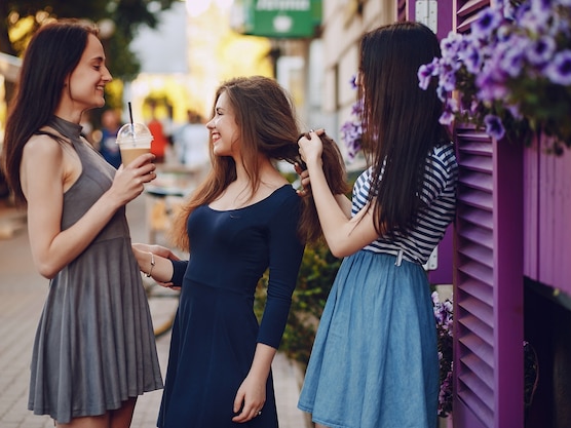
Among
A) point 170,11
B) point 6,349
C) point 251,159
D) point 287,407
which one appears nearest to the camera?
point 251,159

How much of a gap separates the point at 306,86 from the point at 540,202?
23.8 metres

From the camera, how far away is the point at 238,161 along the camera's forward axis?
11.3 feet

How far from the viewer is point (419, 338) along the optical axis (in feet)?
10.1

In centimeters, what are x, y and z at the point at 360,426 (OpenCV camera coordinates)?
(25, 71, 304)

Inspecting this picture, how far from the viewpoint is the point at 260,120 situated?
3.38 meters

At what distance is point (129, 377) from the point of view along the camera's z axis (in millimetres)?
3344

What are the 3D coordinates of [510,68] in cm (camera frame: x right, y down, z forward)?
(51, -33, 206)

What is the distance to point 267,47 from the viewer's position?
34409 mm

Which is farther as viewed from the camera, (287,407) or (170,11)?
(170,11)

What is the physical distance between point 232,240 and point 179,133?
1902 cm

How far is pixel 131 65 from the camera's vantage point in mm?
41805

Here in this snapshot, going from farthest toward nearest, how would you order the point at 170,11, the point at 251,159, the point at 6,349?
the point at 170,11, the point at 6,349, the point at 251,159

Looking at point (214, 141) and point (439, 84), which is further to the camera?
point (214, 141)

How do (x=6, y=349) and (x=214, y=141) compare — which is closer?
(x=214, y=141)

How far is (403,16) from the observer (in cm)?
489

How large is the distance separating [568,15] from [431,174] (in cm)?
101

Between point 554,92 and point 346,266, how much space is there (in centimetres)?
132

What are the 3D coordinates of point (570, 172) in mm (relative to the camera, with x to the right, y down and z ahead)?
(745, -107, 2390)

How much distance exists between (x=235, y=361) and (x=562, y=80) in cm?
168

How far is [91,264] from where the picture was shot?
326cm

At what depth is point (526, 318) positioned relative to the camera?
3514 mm

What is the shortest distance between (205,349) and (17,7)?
66.9ft
